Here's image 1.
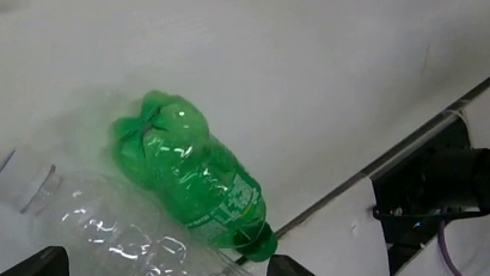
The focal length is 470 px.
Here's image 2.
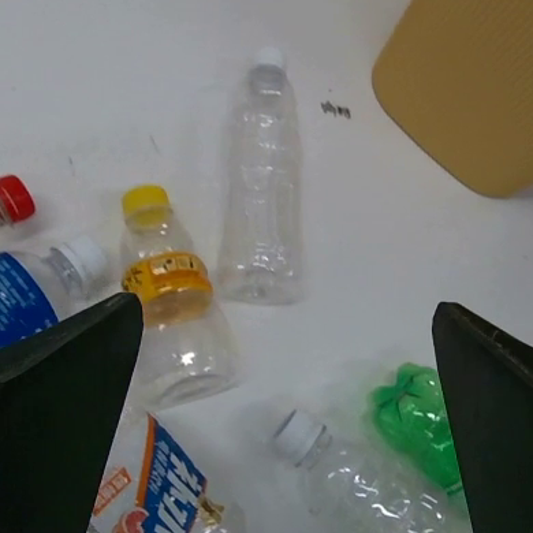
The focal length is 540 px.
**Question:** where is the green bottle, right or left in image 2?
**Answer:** Right

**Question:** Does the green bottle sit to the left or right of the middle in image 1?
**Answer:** Left

